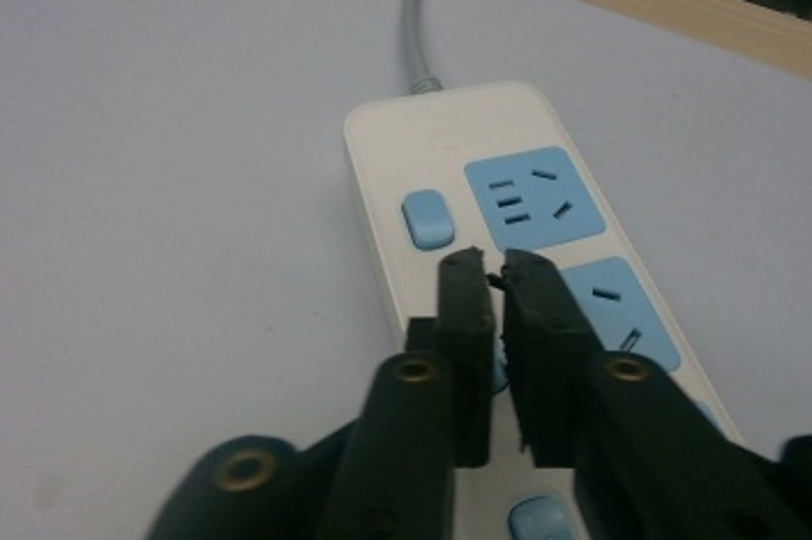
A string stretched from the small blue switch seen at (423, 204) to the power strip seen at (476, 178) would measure 0.020 metres.
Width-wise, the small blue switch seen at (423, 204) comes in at 0.012 metres.
